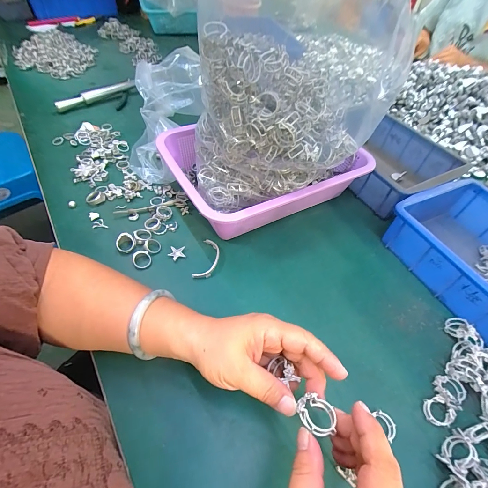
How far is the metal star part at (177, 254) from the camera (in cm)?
38.6
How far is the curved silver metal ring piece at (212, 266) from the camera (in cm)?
38.3
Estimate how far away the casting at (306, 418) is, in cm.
21.1
